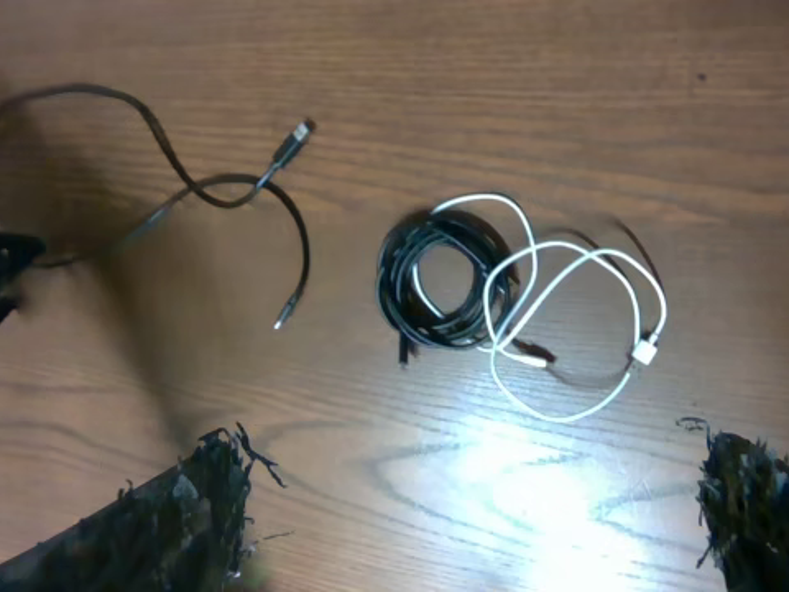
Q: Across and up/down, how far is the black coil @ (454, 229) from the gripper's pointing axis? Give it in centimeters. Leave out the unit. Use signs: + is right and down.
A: -0.8, 5.3
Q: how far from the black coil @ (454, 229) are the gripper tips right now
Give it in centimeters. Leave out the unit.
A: 32.1
